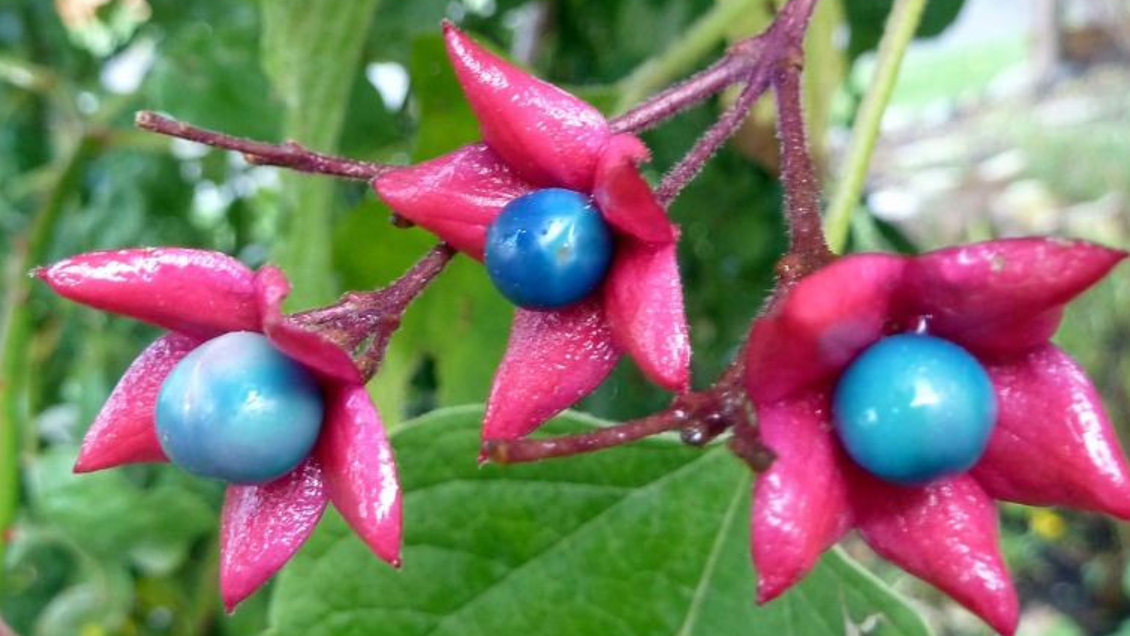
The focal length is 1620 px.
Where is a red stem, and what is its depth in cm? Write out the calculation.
Position in the image: (264, 150)
Endpoints: (135, 120), (393, 168)
Span in pixels = sqrt((393 - 135)^2 + (168 - 120)^2) = 262 px
True span: about 1.2 cm
Depth = focal length * true span / span in pixels = 1620 * 1.2 / 262 = 7.4 cm
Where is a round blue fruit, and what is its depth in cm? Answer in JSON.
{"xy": [239, 410], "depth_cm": 7.2}
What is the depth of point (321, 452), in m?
0.076
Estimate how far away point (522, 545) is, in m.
0.108
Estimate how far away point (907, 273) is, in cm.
7.3
